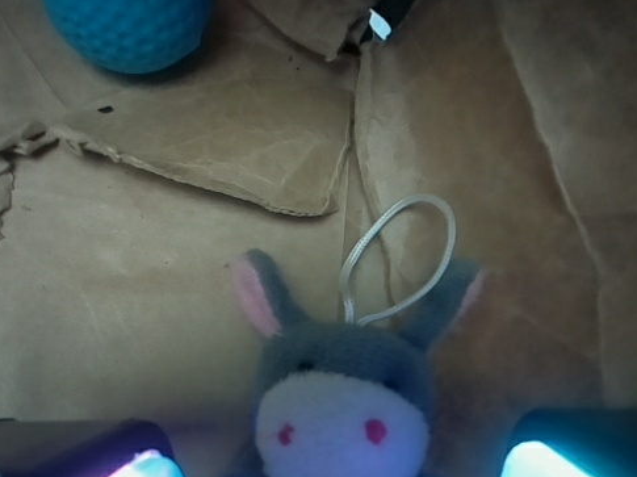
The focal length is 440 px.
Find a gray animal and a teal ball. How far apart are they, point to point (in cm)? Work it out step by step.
Gray animal: pixel (331, 435), depth ≈ 7.1 cm
Teal ball: pixel (125, 21), depth ≈ 9.1 cm
Gap in the image plane ≈ 9.5 cm
Depth gap = 9.1 - 7.1 = 2.0 cm
Straight-line distance = sqrt(gap in the image plane^2 + depth gap^2) = sqrt(9.5^2 + 2.0^2) = 9.7 cm
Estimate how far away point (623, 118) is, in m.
0.065
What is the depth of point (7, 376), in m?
0.092
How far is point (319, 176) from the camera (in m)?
0.120
